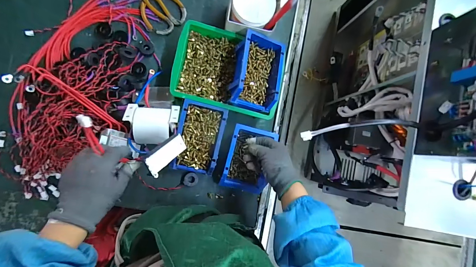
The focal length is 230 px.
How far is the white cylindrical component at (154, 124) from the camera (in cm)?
51.7
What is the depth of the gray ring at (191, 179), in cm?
57.7
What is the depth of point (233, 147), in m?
0.535
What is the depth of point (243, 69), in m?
0.498
